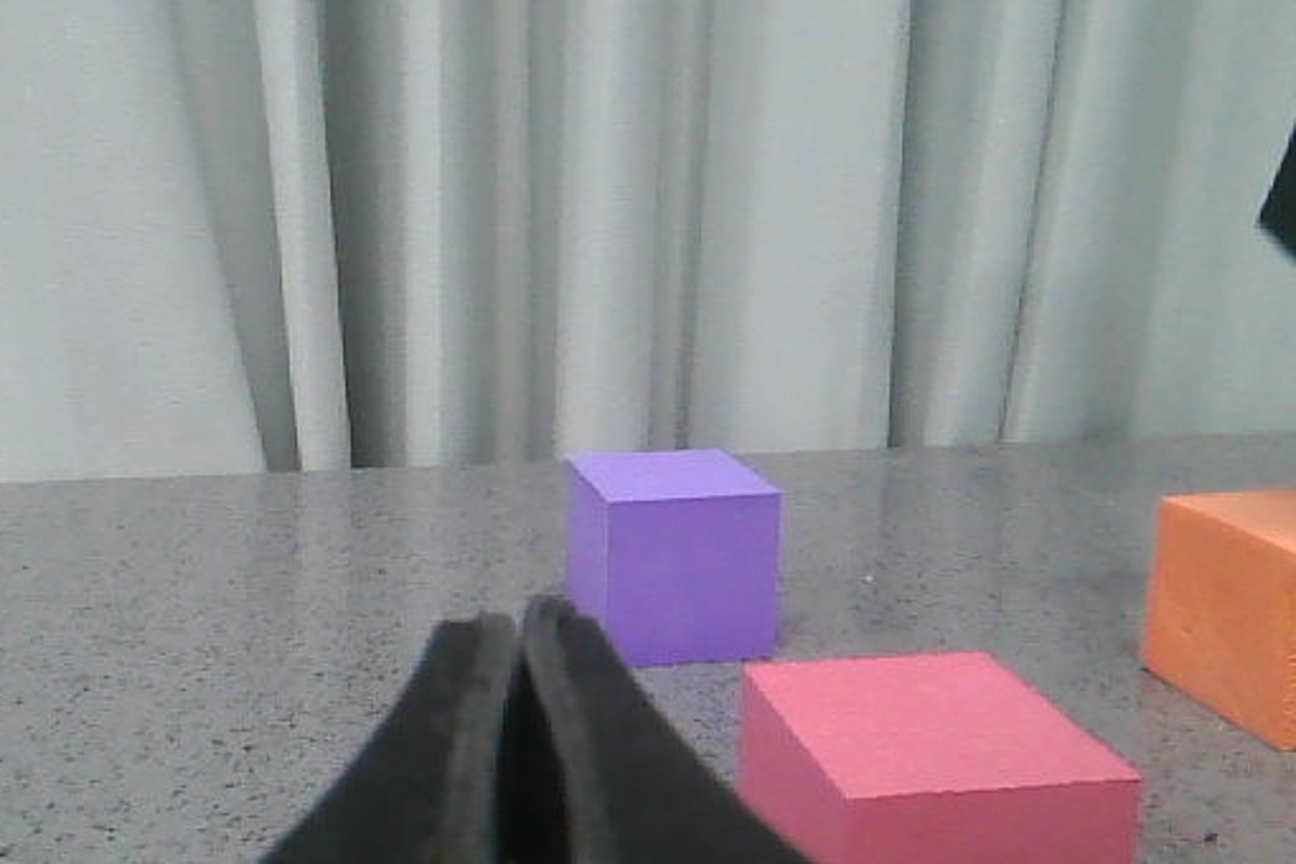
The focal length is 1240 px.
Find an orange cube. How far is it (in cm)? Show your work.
Location: (1236, 583)
Opposite edges: (1232, 494), (1232, 720)
Apparent span = 720 - 494 = 226 px
Physical span: about 7.1 cm
Depth = focal length * physical span / apparent span = 1240 * 7.1 / 226 = 39.0 cm
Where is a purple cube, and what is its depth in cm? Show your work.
Location: (672, 529)
Opposite edges: (674, 453), (674, 661)
Apparent span = 661 - 453 = 208 px
Physical span: about 7.6 cm
Depth = focal length * physical span / apparent span = 1240 * 7.6 / 208 = 45.3 cm
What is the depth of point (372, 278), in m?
0.684
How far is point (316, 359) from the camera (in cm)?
66.3
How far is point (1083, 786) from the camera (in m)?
0.238
